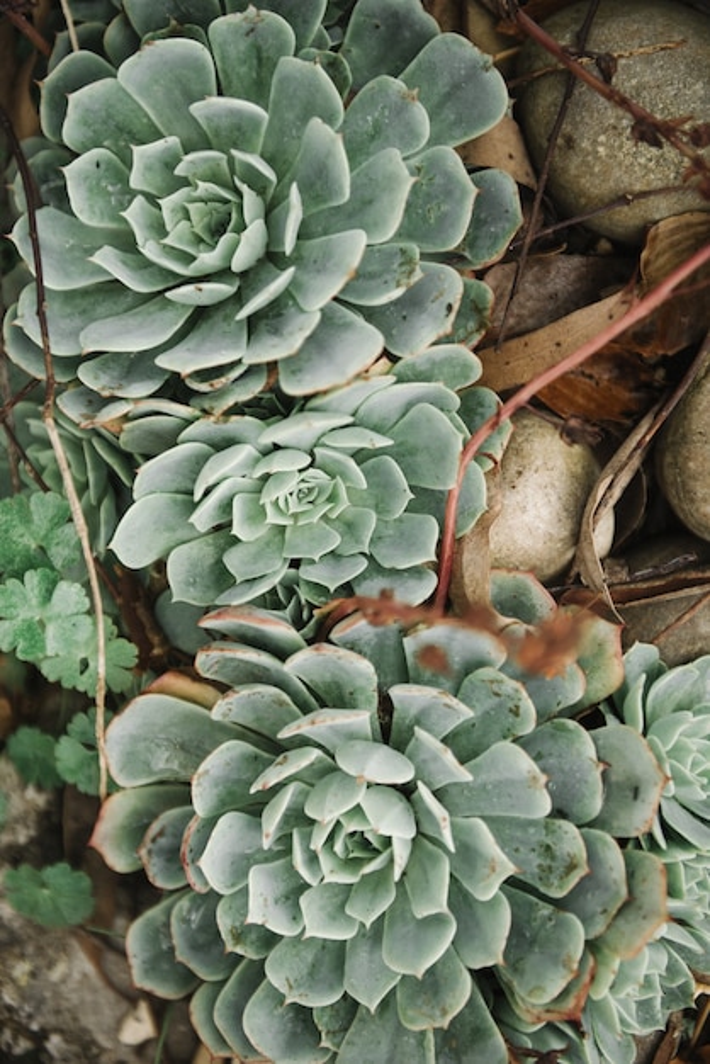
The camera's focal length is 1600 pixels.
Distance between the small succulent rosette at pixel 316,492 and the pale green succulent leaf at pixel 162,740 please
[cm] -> 7.3 centimeters
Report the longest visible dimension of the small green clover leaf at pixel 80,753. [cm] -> It's 2.1 centimeters long.
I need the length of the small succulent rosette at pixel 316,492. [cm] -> I'd say 10.0 centimeters.
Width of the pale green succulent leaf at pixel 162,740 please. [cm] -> roughly 2.3 centimeters
